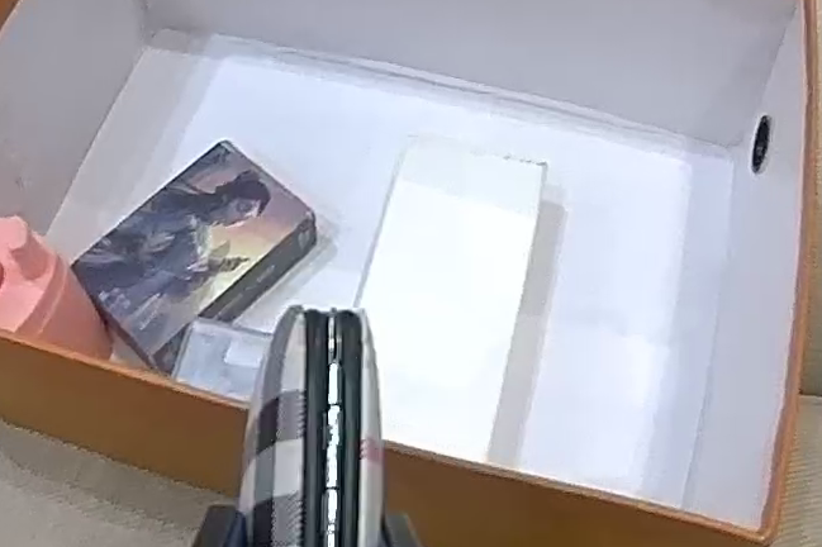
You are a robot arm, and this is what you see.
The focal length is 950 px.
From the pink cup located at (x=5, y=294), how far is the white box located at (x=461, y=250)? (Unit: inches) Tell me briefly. It comes to 6.6 inches.
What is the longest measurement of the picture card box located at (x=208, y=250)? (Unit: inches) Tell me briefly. Probably 3.5 inches.
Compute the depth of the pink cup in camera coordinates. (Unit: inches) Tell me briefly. Estimated at 12.4 inches.
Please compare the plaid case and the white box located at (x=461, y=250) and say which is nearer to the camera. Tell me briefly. The plaid case.
